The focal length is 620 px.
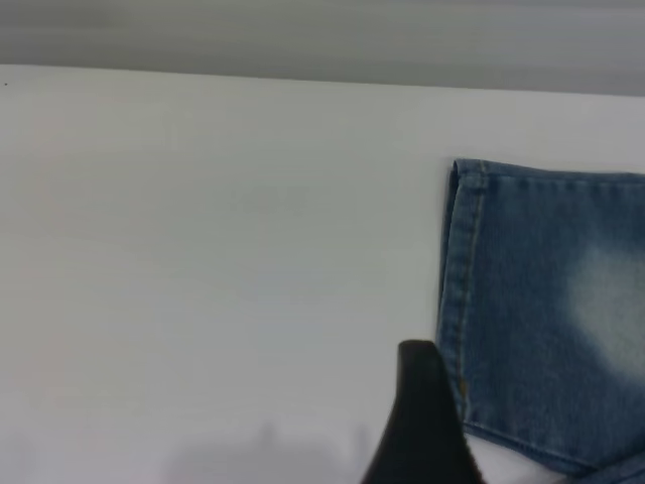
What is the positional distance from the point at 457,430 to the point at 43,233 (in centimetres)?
40.2

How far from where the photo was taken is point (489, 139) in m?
0.506

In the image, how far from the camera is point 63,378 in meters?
0.390

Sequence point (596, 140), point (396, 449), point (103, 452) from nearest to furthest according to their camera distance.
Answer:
point (396, 449) < point (103, 452) < point (596, 140)

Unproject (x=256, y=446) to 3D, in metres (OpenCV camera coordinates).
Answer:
(-0.045, 0.122, 0.382)

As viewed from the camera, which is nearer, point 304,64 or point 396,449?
point 396,449

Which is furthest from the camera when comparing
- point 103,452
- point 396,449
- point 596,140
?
point 596,140

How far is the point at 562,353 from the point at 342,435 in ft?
0.521

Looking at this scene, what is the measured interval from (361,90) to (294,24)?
0.258 ft

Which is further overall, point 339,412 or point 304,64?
point 304,64

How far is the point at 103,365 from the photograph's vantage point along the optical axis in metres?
0.396

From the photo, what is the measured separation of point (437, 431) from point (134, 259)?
37.0 cm

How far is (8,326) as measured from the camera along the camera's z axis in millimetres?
401

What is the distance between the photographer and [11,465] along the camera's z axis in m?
0.366

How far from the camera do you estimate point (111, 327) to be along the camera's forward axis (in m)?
0.407

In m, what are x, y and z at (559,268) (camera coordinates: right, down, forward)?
(0.166, 0.015, 0.447)

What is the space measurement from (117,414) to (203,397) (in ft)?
0.171

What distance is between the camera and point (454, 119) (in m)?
0.511

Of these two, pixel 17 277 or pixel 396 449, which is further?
pixel 17 277

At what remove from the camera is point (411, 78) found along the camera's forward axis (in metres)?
0.573

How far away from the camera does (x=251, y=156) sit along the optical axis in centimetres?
47.6

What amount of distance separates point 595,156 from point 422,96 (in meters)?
0.149

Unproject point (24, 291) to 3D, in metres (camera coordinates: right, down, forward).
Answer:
(-0.201, 0.029, 0.411)
